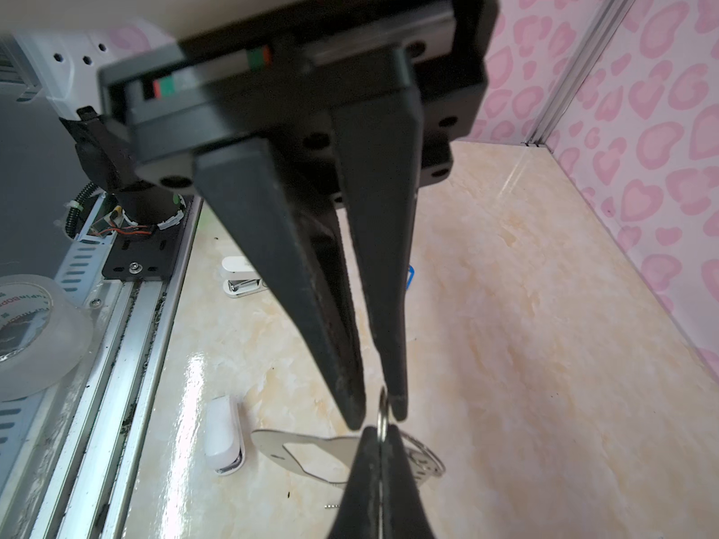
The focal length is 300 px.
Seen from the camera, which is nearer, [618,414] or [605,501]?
[605,501]

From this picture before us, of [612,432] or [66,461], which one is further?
[612,432]

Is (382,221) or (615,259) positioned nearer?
(382,221)

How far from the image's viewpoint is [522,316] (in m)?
0.41

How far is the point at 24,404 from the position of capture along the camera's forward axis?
29.5 centimetres

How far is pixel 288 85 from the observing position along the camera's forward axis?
0.07 m

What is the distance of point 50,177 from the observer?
44.9 centimetres

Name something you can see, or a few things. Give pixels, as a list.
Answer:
- cutout [277,446]

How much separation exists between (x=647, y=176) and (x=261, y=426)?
70.7cm

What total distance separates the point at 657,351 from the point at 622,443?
6.53 inches

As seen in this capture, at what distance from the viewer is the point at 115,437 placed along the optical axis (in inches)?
11.39

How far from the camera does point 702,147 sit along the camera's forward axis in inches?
16.95

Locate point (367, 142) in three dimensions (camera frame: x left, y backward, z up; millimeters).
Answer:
(-2, -69, 27)

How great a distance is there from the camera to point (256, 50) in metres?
0.07

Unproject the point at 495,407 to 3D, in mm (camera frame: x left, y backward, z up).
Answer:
(-158, -339, -149)

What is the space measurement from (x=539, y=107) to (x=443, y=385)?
69.0 cm

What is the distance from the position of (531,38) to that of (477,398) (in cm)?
66.2

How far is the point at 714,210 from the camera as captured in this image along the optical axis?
41.6 centimetres
